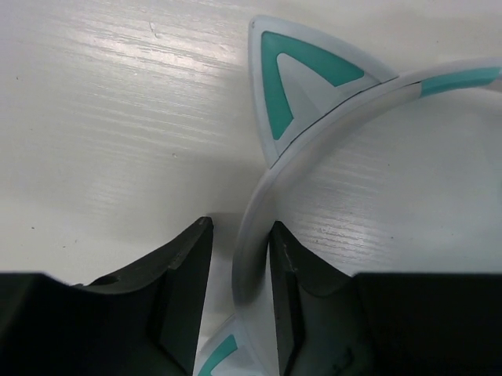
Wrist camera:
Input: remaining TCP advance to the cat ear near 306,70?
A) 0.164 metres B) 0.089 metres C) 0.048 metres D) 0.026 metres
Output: D
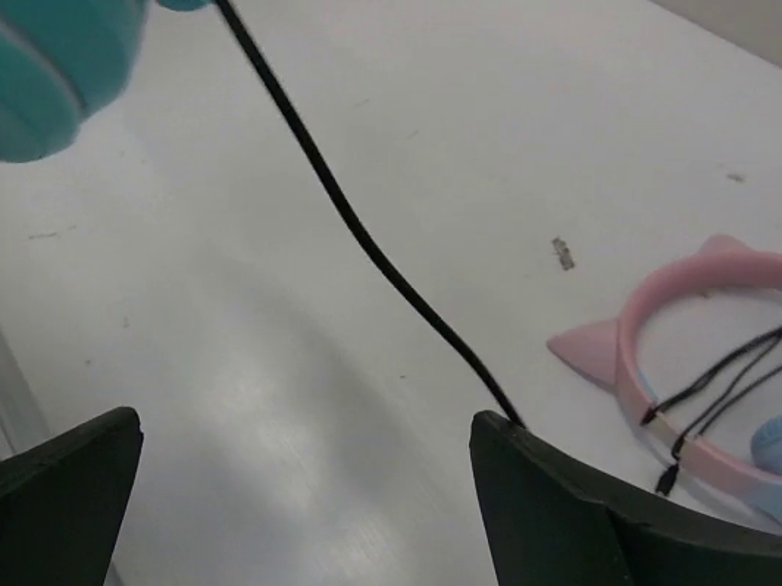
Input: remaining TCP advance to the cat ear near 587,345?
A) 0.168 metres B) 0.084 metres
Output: A
